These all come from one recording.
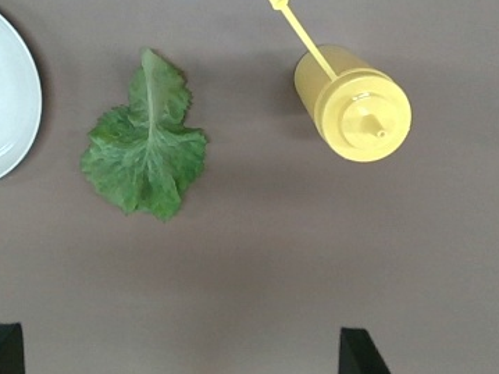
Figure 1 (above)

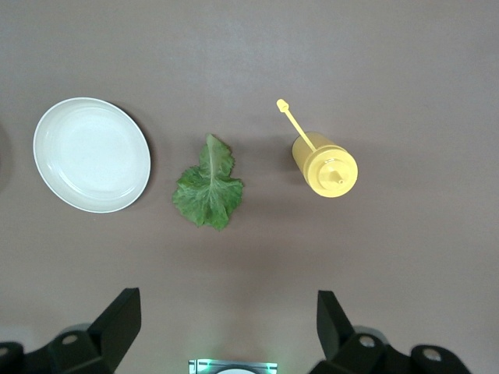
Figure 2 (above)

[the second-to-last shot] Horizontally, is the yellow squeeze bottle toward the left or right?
right

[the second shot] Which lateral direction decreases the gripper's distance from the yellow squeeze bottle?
right

